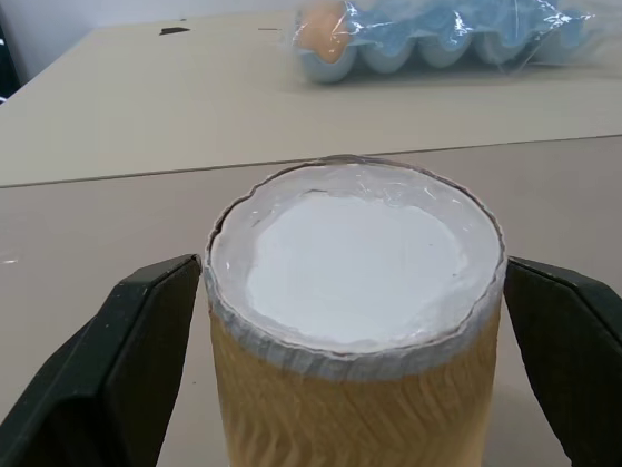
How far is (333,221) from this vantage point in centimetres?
8.8

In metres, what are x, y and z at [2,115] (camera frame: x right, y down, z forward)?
(-0.258, -0.099, 0.365)

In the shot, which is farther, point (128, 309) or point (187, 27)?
point (187, 27)

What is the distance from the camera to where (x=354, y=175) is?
0.097m

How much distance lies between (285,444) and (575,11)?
0.382 meters

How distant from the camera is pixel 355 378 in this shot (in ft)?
0.206

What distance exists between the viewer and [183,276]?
91 millimetres

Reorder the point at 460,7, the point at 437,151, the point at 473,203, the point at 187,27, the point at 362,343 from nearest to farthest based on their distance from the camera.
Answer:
the point at 362,343, the point at 473,203, the point at 437,151, the point at 460,7, the point at 187,27

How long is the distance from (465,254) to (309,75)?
0.312 metres

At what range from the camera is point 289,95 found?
1.147 ft

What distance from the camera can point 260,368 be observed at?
67mm

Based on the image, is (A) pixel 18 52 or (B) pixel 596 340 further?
(A) pixel 18 52

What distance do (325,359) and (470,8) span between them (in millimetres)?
350

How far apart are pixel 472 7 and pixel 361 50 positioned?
0.292ft

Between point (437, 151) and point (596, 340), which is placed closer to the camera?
point (596, 340)

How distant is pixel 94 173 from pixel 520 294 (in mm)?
257

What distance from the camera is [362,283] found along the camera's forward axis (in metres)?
0.075

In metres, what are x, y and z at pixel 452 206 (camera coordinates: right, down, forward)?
(0.028, -0.005, 0.087)

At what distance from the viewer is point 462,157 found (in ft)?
0.817

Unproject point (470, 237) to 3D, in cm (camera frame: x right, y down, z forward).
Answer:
(2.9, 0.1, 8.1)

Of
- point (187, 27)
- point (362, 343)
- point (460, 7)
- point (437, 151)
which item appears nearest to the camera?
point (362, 343)

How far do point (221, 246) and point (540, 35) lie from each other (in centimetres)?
34.5

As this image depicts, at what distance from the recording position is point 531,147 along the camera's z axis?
0.828 ft
